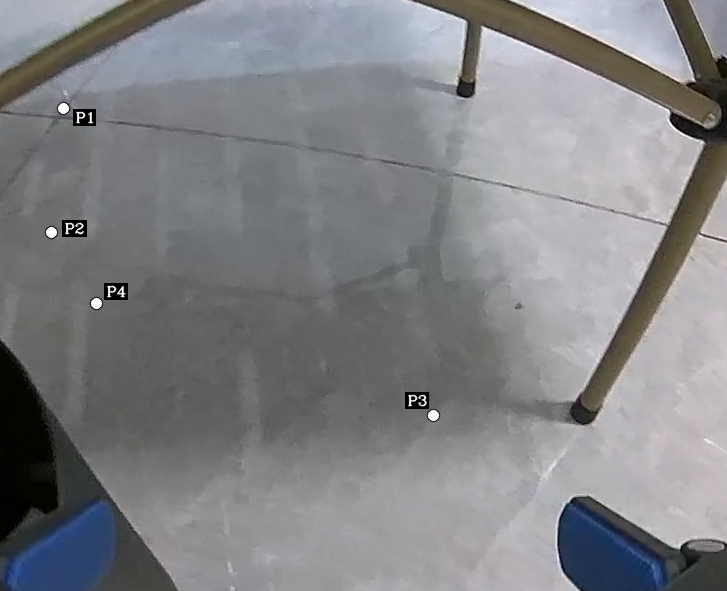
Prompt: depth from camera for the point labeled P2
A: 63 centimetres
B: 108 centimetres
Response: A: 63 centimetres

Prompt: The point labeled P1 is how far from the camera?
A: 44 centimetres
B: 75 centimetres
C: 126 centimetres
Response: B: 75 centimetres

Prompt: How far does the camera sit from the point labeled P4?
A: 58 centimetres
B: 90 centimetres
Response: A: 58 centimetres

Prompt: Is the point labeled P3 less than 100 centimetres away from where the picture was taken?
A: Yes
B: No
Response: A: Yes

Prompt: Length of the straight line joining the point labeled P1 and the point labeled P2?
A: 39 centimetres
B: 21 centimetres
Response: B: 21 centimetres

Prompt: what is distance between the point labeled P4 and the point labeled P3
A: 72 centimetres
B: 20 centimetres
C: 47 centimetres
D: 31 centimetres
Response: D: 31 centimetres

